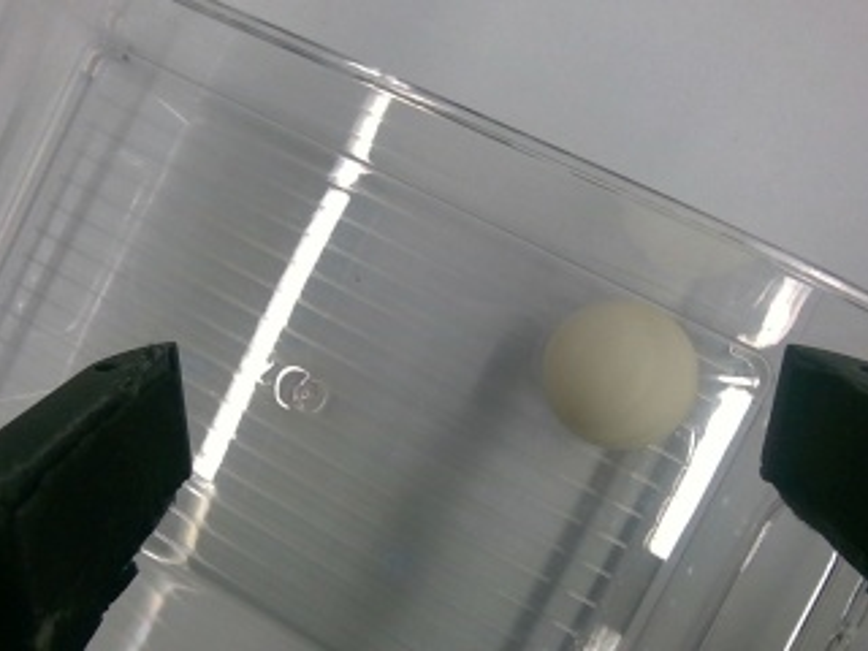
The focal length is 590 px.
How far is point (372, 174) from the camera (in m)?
0.201
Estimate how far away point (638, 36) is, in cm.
19.1
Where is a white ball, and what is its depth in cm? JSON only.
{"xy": [619, 362], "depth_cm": 14.0}
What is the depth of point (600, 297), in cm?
19.1
